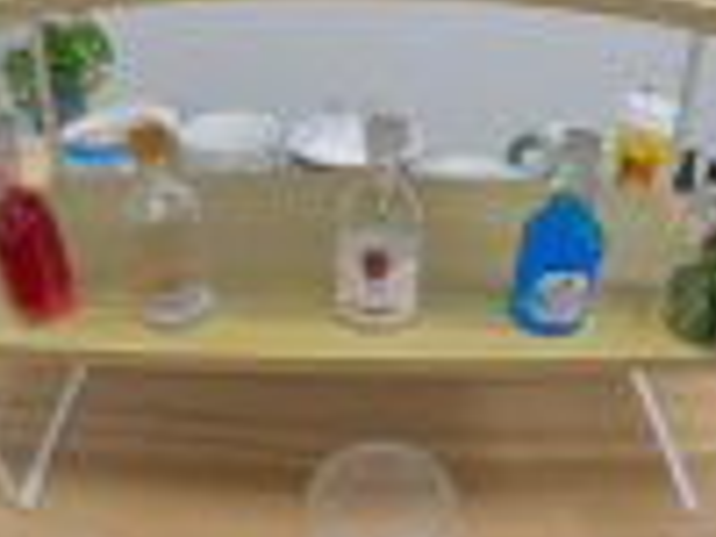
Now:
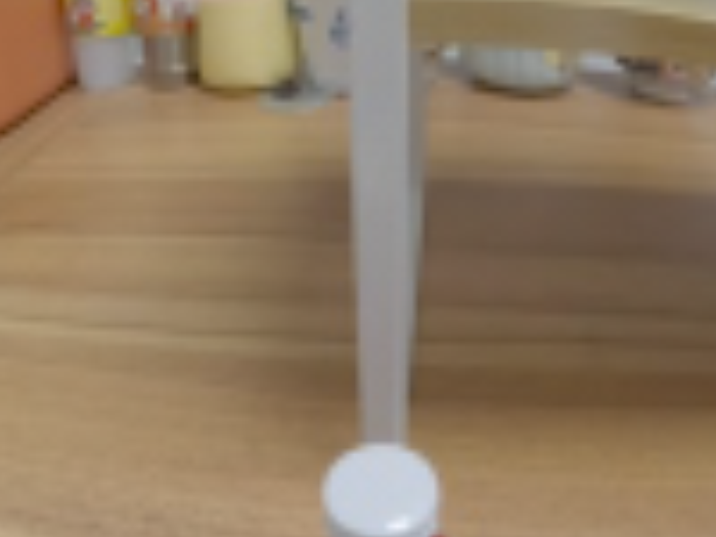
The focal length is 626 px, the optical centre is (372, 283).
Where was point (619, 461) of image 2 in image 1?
[139, 509]
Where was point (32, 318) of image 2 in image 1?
out of view
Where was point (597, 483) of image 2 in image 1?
[122, 519]
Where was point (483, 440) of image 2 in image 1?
[76, 491]
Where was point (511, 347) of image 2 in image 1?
[112, 438]
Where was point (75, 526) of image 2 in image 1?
out of view
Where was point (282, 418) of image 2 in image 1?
out of view
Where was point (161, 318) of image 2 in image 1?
out of view
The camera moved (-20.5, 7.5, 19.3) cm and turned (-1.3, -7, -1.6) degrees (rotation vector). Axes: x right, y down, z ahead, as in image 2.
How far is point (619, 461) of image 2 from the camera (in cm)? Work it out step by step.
Match in image 1: (139, 509)
Lens distortion: too large to triangulate
Depth ≈ 21.2 cm
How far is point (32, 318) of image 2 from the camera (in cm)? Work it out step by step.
Match in image 1: out of view, so can't triangulate
Depth ≈ 28.6 cm
